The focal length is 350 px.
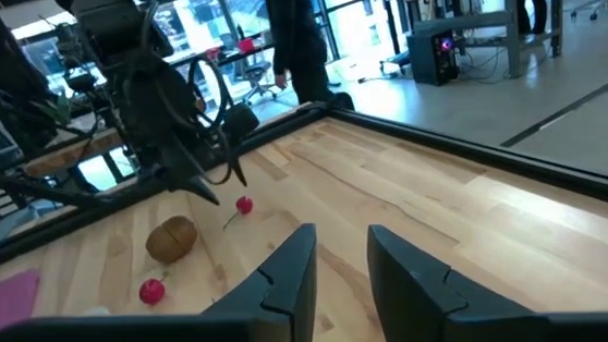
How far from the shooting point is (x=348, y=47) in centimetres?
455.7

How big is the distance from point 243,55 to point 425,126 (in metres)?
2.387

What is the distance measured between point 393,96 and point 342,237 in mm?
3504

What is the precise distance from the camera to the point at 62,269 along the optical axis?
1.828 feet

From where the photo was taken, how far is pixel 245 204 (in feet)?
1.746

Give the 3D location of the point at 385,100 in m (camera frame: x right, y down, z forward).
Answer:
(0.832, -0.718, 3.629)

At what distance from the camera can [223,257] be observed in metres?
0.447

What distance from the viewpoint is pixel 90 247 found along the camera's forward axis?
1.964 feet

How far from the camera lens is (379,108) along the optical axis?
3.468 meters

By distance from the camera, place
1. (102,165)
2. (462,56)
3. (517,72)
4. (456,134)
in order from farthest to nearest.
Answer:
(462,56), (517,72), (456,134), (102,165)

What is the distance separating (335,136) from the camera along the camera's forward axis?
0.707m

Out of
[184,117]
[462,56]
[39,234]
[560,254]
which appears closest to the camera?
[560,254]

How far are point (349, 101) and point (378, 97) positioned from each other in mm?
3095

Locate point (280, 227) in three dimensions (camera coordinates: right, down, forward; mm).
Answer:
(-30, 74, 469)

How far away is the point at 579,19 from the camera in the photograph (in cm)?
408.9

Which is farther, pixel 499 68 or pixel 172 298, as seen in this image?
pixel 499 68

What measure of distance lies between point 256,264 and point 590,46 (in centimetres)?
409.1

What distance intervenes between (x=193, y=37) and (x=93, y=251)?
13.035 ft

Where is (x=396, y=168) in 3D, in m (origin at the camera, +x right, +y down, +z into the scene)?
(0.134, -0.004, 0.514)

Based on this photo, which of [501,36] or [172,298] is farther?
[501,36]

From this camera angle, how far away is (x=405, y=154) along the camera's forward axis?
1.783 ft

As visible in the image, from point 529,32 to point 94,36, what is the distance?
4102 mm

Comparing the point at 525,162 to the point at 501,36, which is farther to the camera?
the point at 501,36
